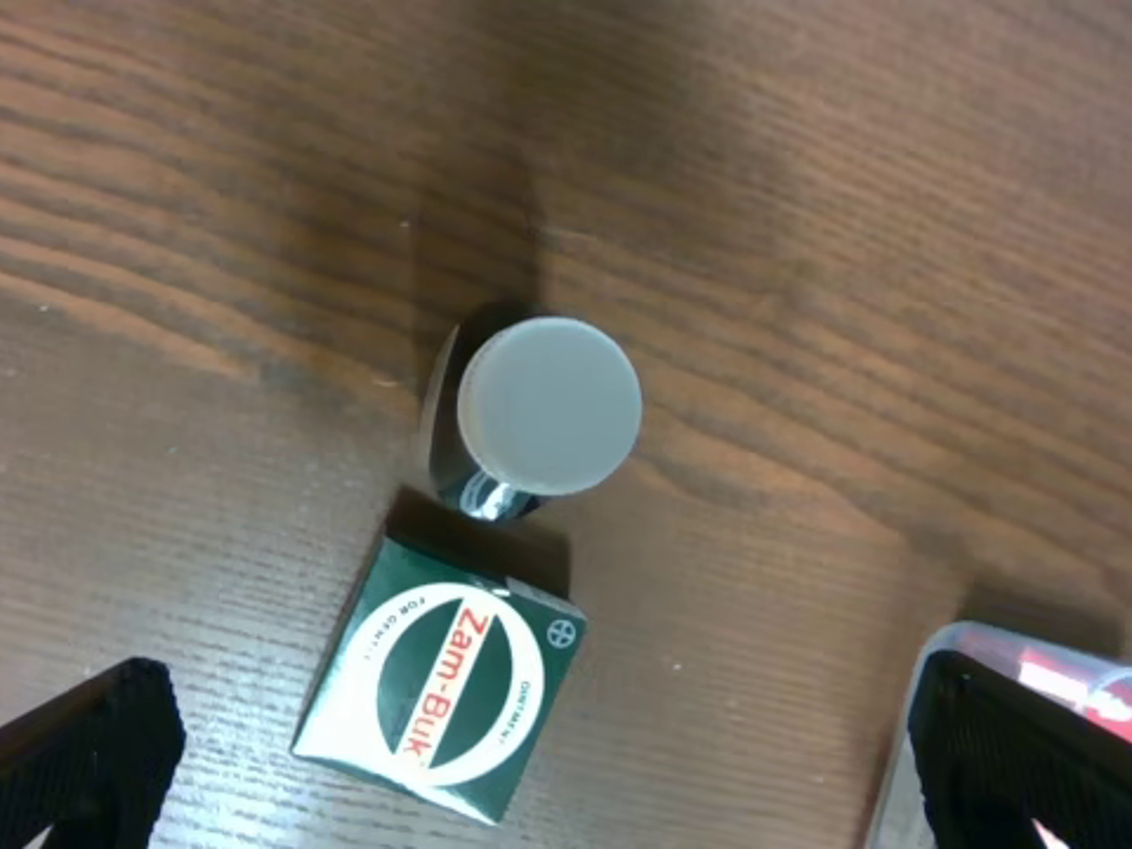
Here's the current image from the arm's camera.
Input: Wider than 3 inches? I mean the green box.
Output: no
